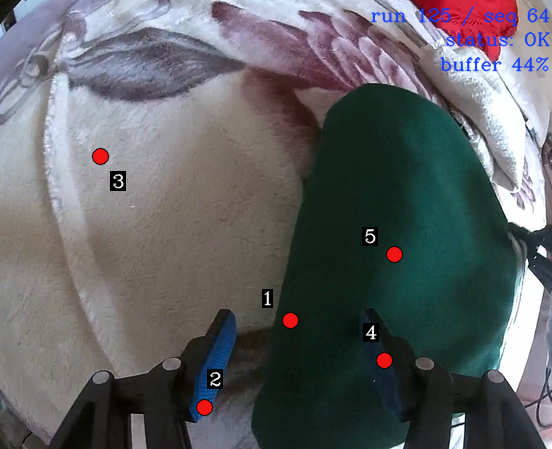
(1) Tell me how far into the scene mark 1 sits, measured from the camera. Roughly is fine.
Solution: 130 millimetres
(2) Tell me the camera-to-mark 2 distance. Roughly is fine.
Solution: 66 millimetres
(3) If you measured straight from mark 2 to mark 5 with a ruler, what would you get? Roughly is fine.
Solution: 121 millimetres
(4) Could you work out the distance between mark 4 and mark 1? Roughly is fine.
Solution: 61 millimetres
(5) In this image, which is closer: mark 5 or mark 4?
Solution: Mark 4
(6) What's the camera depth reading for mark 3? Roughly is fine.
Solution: 154 millimetres
